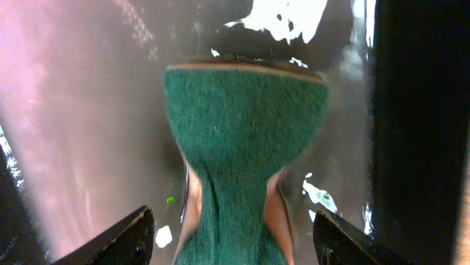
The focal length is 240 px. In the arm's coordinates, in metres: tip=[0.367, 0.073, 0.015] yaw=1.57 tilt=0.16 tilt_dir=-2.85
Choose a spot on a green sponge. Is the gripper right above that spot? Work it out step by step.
Green sponge: at (245, 110)
Spot straight below the gripper: (232, 219)
Offset right in the picture ≈ 0.005 m
Offset up in the picture ≈ 0.045 m
Picture right, in the arm's axes = (cos(yaw), sin(yaw)) = (cos(1.57), sin(1.57)) = (0.001, 1.000)
Picture up, in the arm's axes = (-sin(yaw), cos(yaw)) = (-1.000, 0.001)
Move = offset right × picture right + offset up × picture up = 0.005 × (0.001, 1.000) + 0.045 × (-1.000, 0.001) = (-0.045, 0.005) m
Target = tip + move = (0.367, 0.073) + (-0.045, 0.005) = (0.322, 0.078) m
Distance to move = √((-0.045)² + 0.005²) = 0.045 m
Lined up (within 0.02 m)? 0.045 ≥ 0.02, so no
